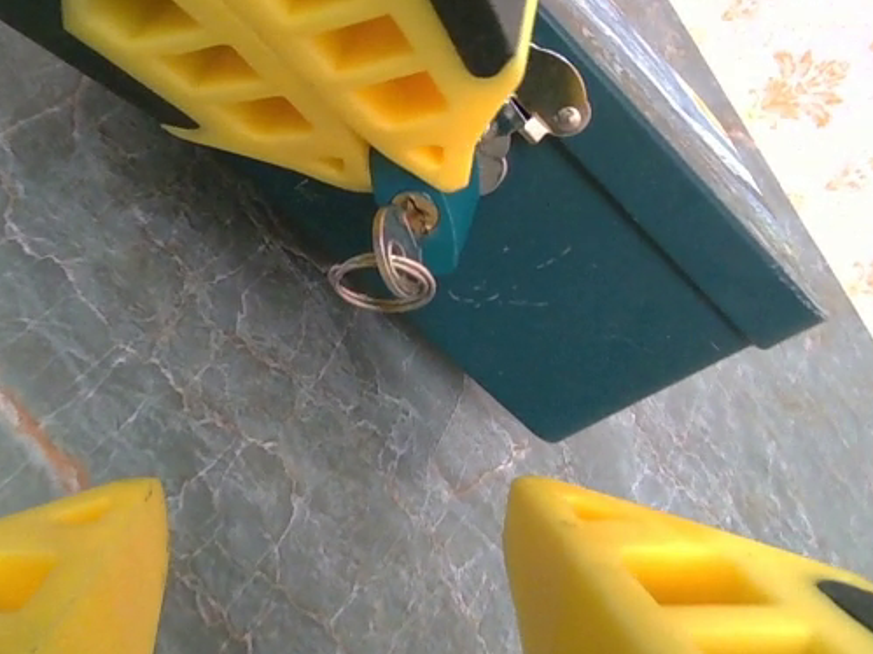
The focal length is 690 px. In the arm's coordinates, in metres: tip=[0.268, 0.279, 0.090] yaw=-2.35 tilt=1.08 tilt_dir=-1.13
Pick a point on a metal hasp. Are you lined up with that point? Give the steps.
Metal hasp: pixel (550, 102)
Going straight down, the gripper lands at: (146, 559)
Offset right in the image: about 0.037 m
Offset up in the image: about 0.077 m
Image right, in the arm's axes = (cos(yaw), sin(yaw)) = (cos(-2.35), sin(-2.35)) = (-0.703, -0.711)
Image up, in the arm's axes = (-sin(yaw), cos(yaw)) = (0.711, -0.703)
Move = offset right * image right + offset up * image up = 0.037 * (-0.703, -0.711) + 0.077 * (0.711, -0.703) = (0.029, -0.080) m
Goal = tip + move = (0.268, 0.279) + (0.029, -0.080) = (0.297, 0.199) m
Distance to move = sqrt(0.029^2 + (-0.080)^2) = 0.085 m
Lined up (within 0.02 m)? 0.085 >= 0.02, so no
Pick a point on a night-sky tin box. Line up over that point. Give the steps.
Night-sky tin box: pixel (611, 275)
Going straight down, the gripper lands at: (146, 559)
Offset right in the image: about 0.071 m
Offset up in the image: about 0.056 m
Image right, in the arm's axes = (cos(yaw), sin(yaw)) = (cos(-2.35), sin(-2.35)) = (-0.703, -0.711)
Image up, in the arm's axes = (-sin(yaw), cos(yaw)) = (0.711, -0.703)
Move = offset right * image right + offset up * image up = 0.071 * (-0.703, -0.711) + 0.056 * (0.711, -0.703) = (-0.010, -0.090) m
Goal = tip + move = (0.268, 0.279) + (-0.010, -0.090) = (0.258, 0.189) m
Distance to move = sqrt((-0.010)^2 + (-0.090)^2) = 0.091 m
Lined up before moving (within 0.02 m)? 0.091 >= 0.02, so no
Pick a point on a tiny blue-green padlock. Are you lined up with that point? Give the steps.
Tiny blue-green padlock: pixel (433, 221)
Going straight down, the gripper lands at: (146, 559)
Offset right in the image: about 0.009 m
Offset up in the image: about 0.042 m
Image right, in the arm's axes = (cos(yaw), sin(yaw)) = (cos(-2.35), sin(-2.35)) = (-0.703, -0.711)
Image up, in the arm's axes = (-sin(yaw), cos(yaw)) = (0.711, -0.703)
Move = offset right * image right + offset up * image up = 0.009 * (-0.703, -0.711) + 0.042 * (0.711, -0.703) = (0.024, -0.036) m
Goal = tip + move = (0.268, 0.279) + (0.024, -0.036) = (0.292, 0.243) m
Distance to move = sqrt(0.024^2 + (-0.036)^2) = 0.043 m
Lined up (within 0.02 m)? 0.043 >= 0.02, so no
